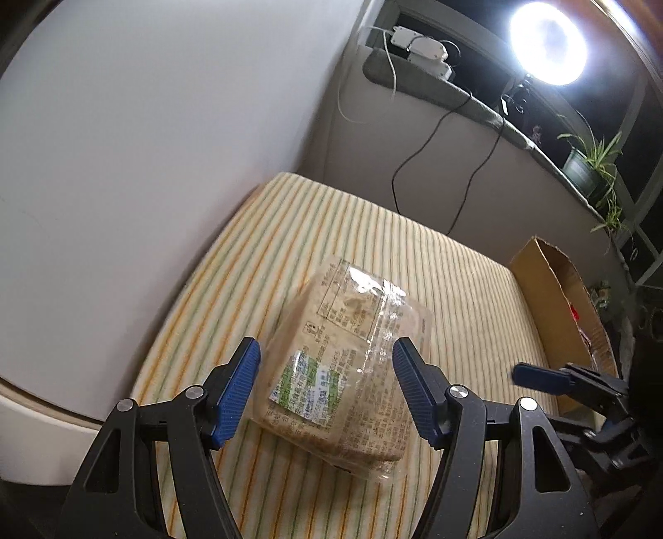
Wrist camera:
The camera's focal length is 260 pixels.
Operator: What distance separates the surface at column 187, row 96 from the camera?
[1] 9 centimeters
[2] 19 centimeters
Robot: 1
Operator: What distance separates the surface at column 387, row 377 from the camera?
[1] 35 centimeters
[2] 21 centimeters
[3] 12 centimeters
Robot: 3
Operator: What distance separates the surface at column 133, row 125 from the camera?
[1] 7 centimeters
[2] 14 centimeters
[3] 10 centimeters
Robot: 1
Operator: What distance separates the surface at column 251, row 182 from the camera?
[1] 18 centimeters
[2] 27 centimeters
Robot: 2
Operator: What distance separates the surface at column 445, row 363 from the camera?
[1] 69 centimeters
[2] 35 centimeters
[3] 18 centimeters
Robot: 3
Operator: What distance separates the surface at column 489, row 381 from the camera?
[1] 18 centimeters
[2] 27 centimeters
Robot: 1
Operator: More than 52 centimeters between the camera and the surface at column 515, row 307?
[1] No
[2] Yes
Robot: 1
